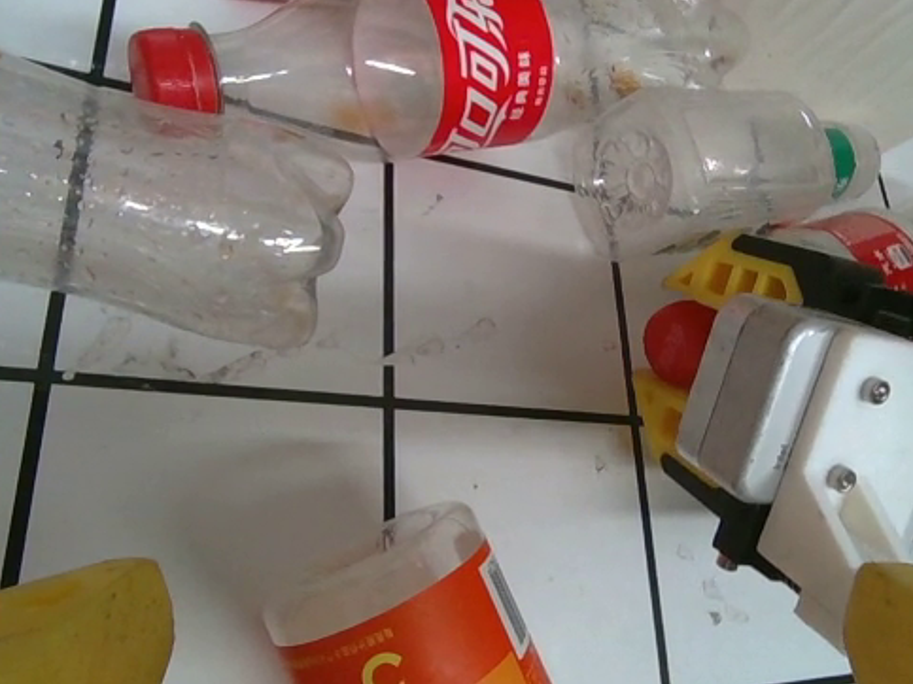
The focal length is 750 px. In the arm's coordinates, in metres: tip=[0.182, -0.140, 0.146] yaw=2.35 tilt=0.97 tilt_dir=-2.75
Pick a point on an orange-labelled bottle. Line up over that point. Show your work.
Orange-labelled bottle: at (435, 664)
Where the gripper would land: (315, 618)
Offset right in the picture ≈ 0.024 m
Offset up in the picture ≈ -0.010 m
Picture right, in the arm's axes = (cos(yaw), sin(yaw)) = (cos(2.35), sin(2.35)) = (-0.703, 0.711)
Picture up, in the arm's axes = (-sin(yaw), cos(yaw)) = (-0.711, -0.703)
Move = offset right × picture right + offset up × picture up = 0.024 × (-0.703, 0.711) + (-0.010) × (-0.711, -0.703) = (-0.010, 0.024) m
Goal = tip + move = (0.182, -0.140) + (-0.010, 0.024) = (0.172, -0.116) m
Distance to move = √((-0.010)² + 0.024²) = 0.026 m
Already lined up (within 0.02 m)? 0.026 ≥ 0.02, so no
